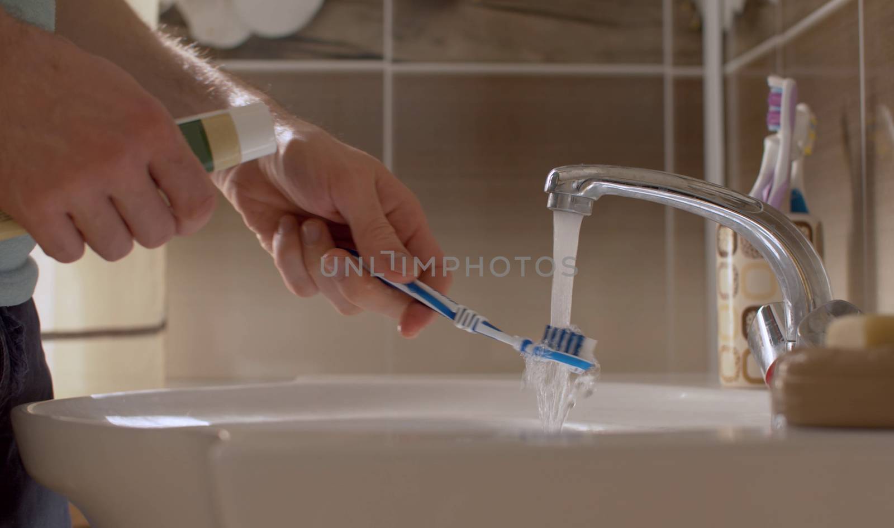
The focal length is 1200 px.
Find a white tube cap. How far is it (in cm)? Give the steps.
Pixel: (254, 131)
Endpoints: (248, 104), (261, 156)
Size in pixels = √((261 - 248)² + (156 - 104)²) = 54 px
Actual size ≈ 2.6 cm
Distance = focal length × actual size / size in pixels = 1200 × 2.6 / 54 = 57.8 cm
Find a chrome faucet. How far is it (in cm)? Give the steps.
Pixel: (741, 219)
Endpoints: (570, 165), (851, 313)
Size in pixels = √((851 - 570)² + (313 - 165)²) = 318 px
Actual size ≈ 16.5 cm
Distance = focal length × actual size / size in pixels = 1200 × 16.5 / 318 = 62.3 cm
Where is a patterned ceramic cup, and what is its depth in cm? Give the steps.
Pixel: (746, 298)
Endpoints: (722, 383), (789, 215)
Size in pixels = √((789 - 722)² + (383 - 215)²) = 181 px
Actual size ≈ 13.2 cm
Distance = focal length × actual size / size in pixels = 1200 × 13.2 / 181 = 87.5 cm
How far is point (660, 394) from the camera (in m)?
0.72
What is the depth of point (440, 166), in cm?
113.2
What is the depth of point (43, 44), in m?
0.55
